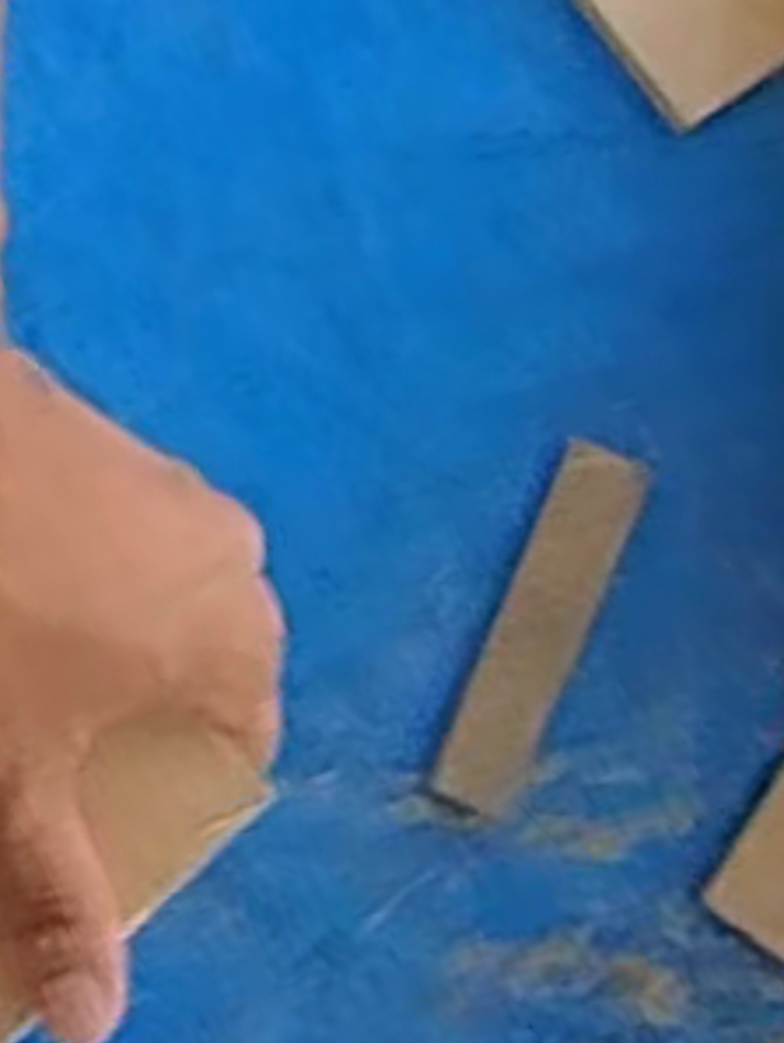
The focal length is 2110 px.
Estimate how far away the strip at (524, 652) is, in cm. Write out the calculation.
Edges: (617, 451), (464, 816)
Physical span ≈ 22.3 cm
Apparent span = √((617 − 464)² + (816 − 451)²) = 396 px
Depth = focal length × physical span ÷ apparent span = 2110 × 22.3 ÷ 396 = 118.8 cm
